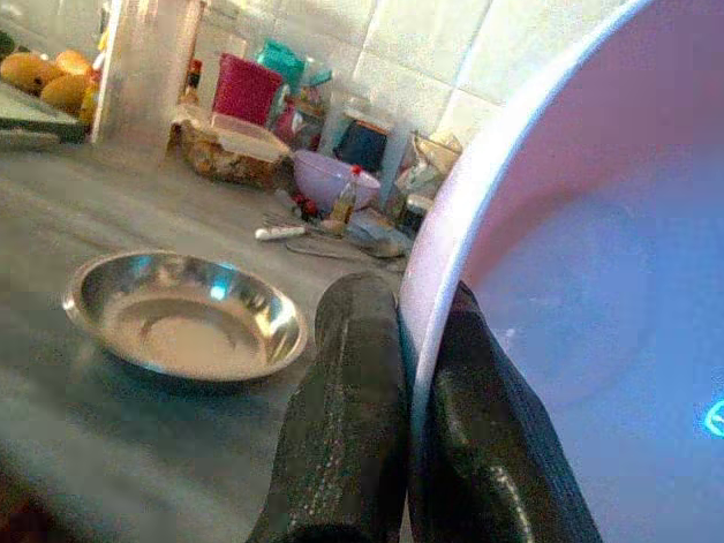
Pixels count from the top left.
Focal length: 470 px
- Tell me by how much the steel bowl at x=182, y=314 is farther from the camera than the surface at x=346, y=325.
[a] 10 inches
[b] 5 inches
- a
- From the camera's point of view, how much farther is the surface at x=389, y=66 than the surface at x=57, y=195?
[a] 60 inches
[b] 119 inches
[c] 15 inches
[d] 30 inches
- c
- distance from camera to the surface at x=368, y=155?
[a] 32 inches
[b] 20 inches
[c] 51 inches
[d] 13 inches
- a
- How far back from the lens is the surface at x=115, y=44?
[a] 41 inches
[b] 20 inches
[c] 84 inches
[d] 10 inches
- b
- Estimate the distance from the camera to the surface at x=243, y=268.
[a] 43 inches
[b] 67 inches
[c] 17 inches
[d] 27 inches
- c
